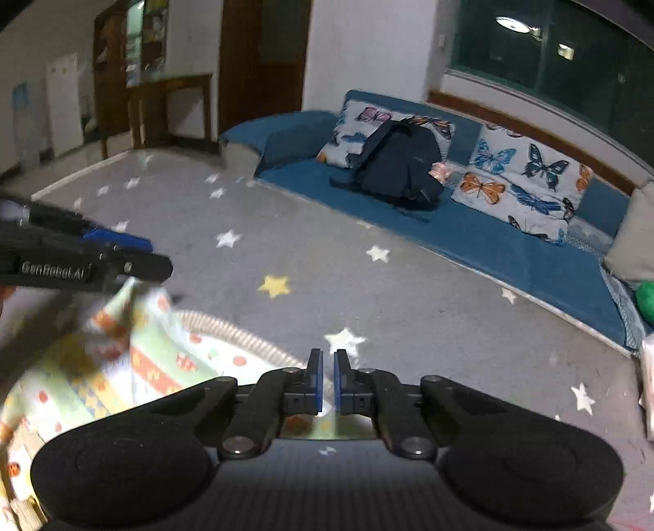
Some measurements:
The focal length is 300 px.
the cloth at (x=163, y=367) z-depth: 15.9 cm
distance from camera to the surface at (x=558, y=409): 14.7 cm
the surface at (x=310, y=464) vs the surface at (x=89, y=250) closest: The surface at (x=310, y=464)
